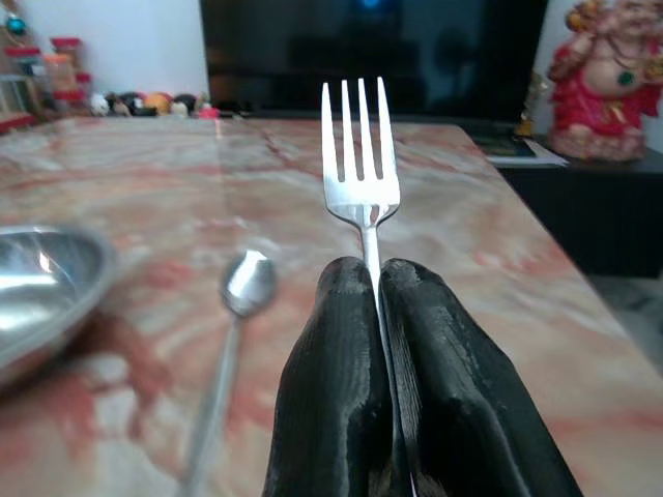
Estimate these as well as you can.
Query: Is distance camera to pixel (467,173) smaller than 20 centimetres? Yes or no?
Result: no
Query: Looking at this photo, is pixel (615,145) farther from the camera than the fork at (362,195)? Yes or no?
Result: yes
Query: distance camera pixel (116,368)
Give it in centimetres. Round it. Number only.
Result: 25
